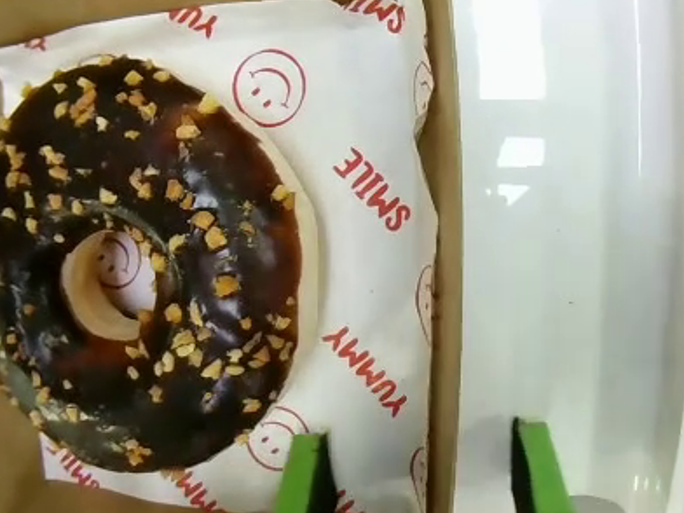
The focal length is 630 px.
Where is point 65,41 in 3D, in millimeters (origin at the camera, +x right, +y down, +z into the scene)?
(-71, -55, 145)

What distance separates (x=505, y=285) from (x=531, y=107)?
0.135 feet

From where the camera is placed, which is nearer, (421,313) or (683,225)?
(683,225)

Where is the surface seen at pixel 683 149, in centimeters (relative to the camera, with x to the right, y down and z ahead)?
(6.9, -2.3, 11.4)

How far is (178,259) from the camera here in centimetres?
11.8

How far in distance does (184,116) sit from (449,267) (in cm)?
6.1

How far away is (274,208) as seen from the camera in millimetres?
120

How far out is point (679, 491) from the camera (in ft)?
0.403

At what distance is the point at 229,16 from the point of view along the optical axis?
137mm

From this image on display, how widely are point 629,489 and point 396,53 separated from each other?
0.122 meters

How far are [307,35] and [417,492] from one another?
11.4cm

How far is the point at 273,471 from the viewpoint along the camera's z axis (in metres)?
0.160

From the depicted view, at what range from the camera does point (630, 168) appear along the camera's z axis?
0.129 metres

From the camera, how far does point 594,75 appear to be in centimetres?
12.7

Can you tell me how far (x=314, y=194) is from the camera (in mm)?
143

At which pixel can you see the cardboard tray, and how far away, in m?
(440, 163), 0.126 m

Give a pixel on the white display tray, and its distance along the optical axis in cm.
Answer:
[601,110], 12.8 cm

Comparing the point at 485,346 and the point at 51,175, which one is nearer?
the point at 51,175
